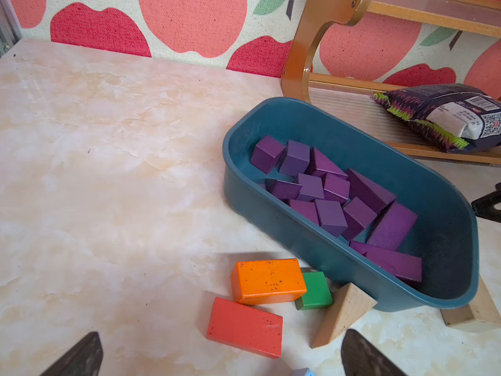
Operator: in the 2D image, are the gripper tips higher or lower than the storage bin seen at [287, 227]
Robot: lower
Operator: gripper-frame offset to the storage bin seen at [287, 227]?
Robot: 2.5 inches right / 1.0 inches down / 4.9 inches forward
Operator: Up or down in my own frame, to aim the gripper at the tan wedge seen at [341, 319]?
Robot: down
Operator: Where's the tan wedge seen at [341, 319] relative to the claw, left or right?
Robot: right
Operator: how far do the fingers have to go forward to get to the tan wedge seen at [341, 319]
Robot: 2.8 inches
